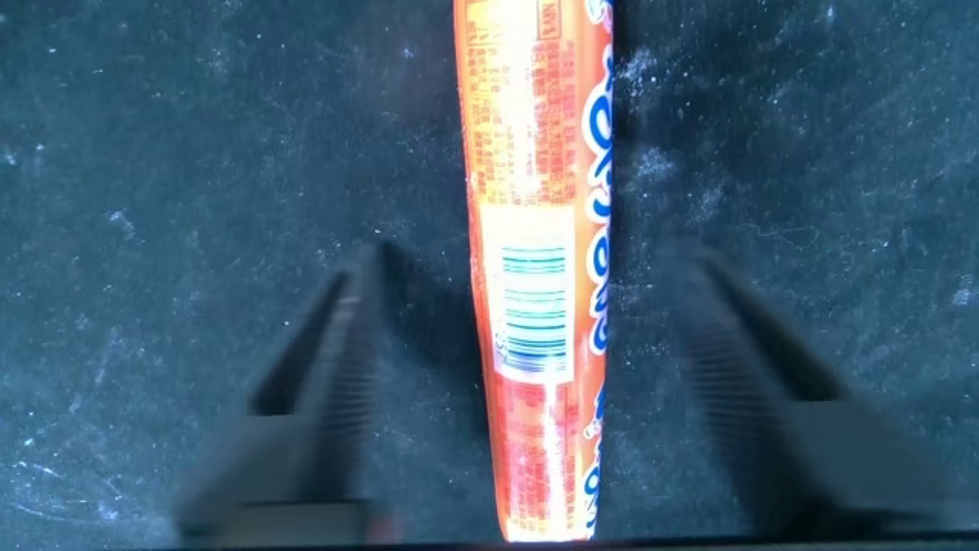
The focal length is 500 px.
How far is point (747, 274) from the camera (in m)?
0.124
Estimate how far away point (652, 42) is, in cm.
10.2
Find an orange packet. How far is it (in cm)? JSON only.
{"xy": [531, 43], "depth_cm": 7.9}
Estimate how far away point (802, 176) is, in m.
0.114
